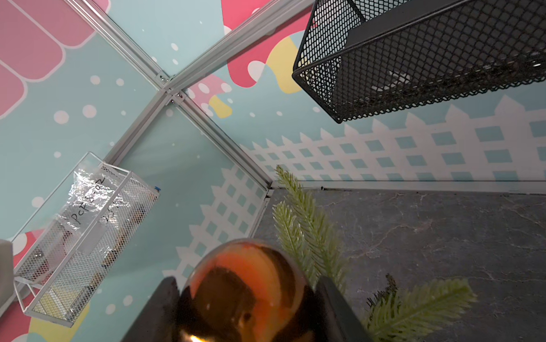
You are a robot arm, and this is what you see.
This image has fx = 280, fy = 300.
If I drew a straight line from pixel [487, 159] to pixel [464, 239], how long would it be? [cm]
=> About 13.0 cm
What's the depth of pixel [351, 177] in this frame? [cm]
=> About 70.8 cm
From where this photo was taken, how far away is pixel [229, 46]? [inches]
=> About 18.6 in
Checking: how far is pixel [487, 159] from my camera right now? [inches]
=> About 19.2 in
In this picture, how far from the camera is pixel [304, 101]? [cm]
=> About 56.6 cm
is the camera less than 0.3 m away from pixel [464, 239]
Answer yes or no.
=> No
